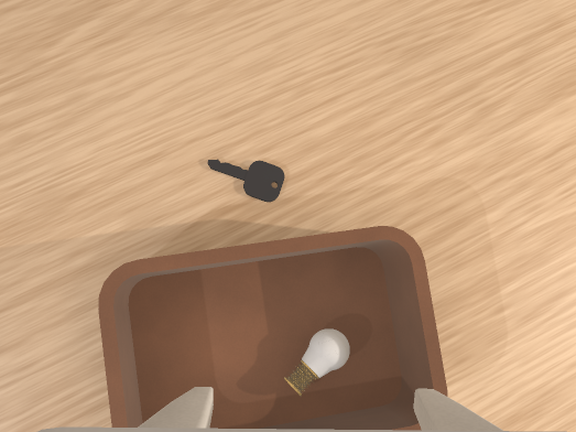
Input: Need depth of the key located at (x=254, y=177) from the camera.
Output: 32.0cm
Input: Any idea how far the tray located at (x=273, y=332) is from the bulb located at (x=319, y=358)?
Output: 3.3cm
Input: Say whether the bulb located at (x=319, y=358) is located less than 20cm from the camera that shot this. Answer yes or no.
Output: no
Input: How far would I have to move to get from the point at (x=208, y=213) to the key located at (x=254, y=177) in a straight line?
Output: 3.4cm
Input: The tray located at (x=273, y=332) is it farther from camera than the point at (x=115, y=388)? Answer yes or no.
Output: yes
Input: Depth reading at the point at (x=536, y=386)?
Output: 33.1cm
Input: I'd like the distance from the camera to the point at (x=565, y=400).
Output: 33.2cm
